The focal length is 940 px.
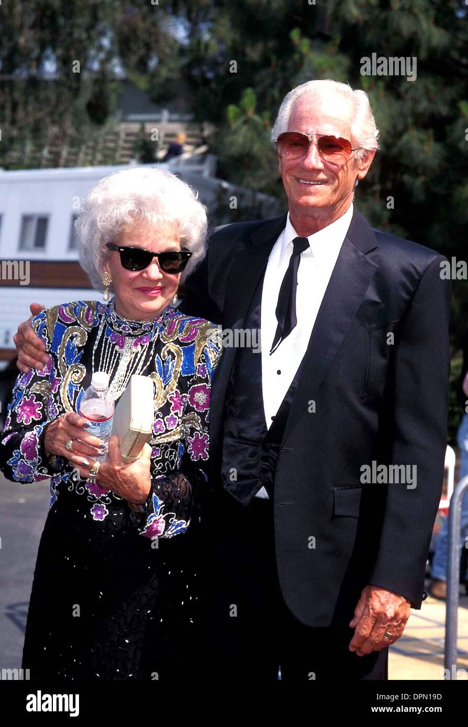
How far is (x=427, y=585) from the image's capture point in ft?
23.1

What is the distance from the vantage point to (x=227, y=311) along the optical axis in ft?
9.95

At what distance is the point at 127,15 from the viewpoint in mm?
18781

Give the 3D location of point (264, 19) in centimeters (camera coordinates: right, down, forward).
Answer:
(41, -462, 1256)

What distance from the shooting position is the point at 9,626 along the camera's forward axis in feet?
18.6

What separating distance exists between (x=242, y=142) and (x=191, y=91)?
10.7 feet

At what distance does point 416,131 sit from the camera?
38.8ft

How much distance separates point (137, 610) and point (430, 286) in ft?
4.26

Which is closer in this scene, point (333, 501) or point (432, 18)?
point (333, 501)

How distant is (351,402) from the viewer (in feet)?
9.10

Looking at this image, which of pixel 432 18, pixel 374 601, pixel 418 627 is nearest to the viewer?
pixel 374 601

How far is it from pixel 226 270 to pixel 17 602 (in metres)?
3.80

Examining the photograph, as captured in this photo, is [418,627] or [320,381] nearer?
[320,381]

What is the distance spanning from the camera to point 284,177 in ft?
9.76

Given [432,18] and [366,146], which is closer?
[366,146]

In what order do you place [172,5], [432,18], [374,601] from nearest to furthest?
[374,601] → [432,18] → [172,5]

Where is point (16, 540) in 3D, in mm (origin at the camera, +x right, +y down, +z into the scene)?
(-1784, 1449, 7691)

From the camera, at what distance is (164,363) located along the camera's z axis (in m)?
2.88

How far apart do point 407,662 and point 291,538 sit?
3.02 m

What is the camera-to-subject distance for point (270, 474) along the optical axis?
2.79m

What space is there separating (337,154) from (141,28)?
17129mm

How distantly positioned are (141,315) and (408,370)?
32.6 inches

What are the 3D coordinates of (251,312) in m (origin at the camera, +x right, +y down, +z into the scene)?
(0.06, -0.16, 2.96)
